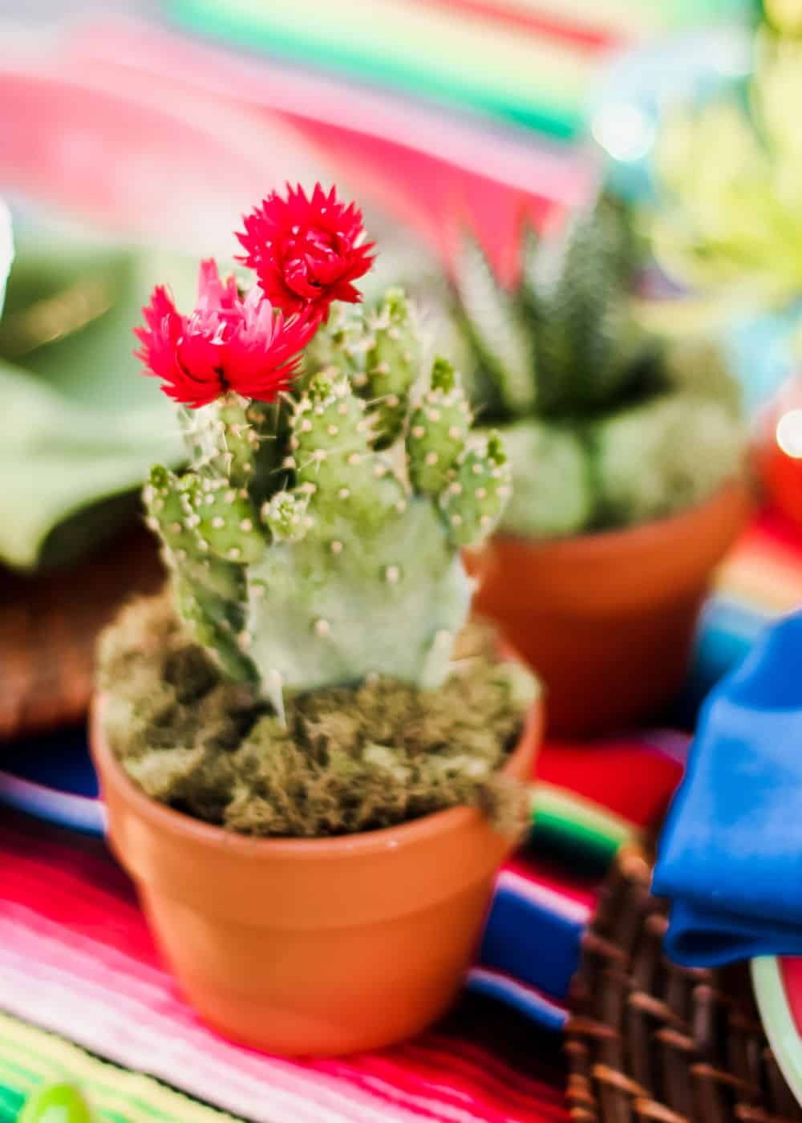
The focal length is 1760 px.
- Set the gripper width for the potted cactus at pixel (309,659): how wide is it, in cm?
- My estimate is 8.0 centimetres.
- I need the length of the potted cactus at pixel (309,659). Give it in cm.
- Maybe 16.0 centimetres.
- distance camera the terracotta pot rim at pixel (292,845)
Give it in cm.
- The depth is 32.2 centimetres.
